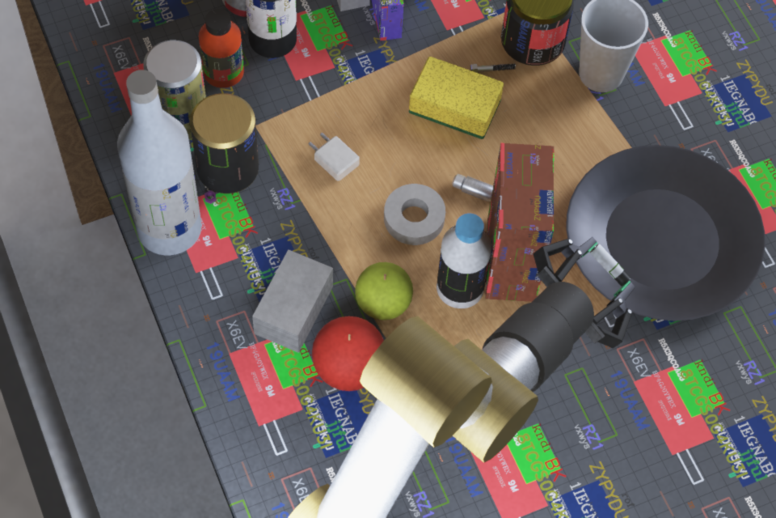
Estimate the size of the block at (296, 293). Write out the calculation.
Physical size ≈ 10.3 cm
Edge pixels: (272, 341), (314, 260)
Apparent size = √((314 − 272)² + (341 − 260)²) = 91 px
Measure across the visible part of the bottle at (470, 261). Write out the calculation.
Physical size ≈ 5.4 cm
Edge pixels: (440, 256), (488, 265)
Apparent size = √((488 − 440)² + (265 − 256)²) = 49 px
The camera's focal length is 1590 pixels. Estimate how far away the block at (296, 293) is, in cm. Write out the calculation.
Distance = focal length × physical size ÷ apparent size = 1590 × 10.3 ÷ 91 = 180.0 cm
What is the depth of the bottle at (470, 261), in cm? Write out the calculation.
Distance = focal length × physical size ÷ apparent size = 1590 × 5.4 ÷ 49 = 175.2 cm
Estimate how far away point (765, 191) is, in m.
1.910
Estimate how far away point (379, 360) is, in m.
1.374
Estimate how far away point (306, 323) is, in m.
1.773
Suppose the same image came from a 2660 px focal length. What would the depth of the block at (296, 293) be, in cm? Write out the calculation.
Distance = focal length × physical size ÷ apparent size = 2660 × 10.3 ÷ 91 = 301.1 cm
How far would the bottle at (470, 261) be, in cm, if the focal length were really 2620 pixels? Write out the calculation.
Distance = focal length × physical size ÷ apparent size = 2620 × 5.4 ÷ 49 = 288.7 cm
